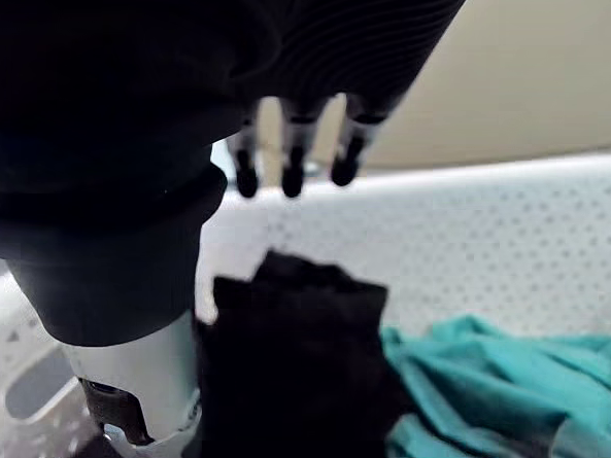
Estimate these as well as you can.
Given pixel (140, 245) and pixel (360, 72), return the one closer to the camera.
pixel (140, 245)
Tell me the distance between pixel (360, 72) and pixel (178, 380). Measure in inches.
3.4
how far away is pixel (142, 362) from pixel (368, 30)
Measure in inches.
3.3
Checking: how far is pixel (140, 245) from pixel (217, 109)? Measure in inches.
1.1
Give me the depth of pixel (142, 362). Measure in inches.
2.6
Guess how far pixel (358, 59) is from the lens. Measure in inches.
2.7
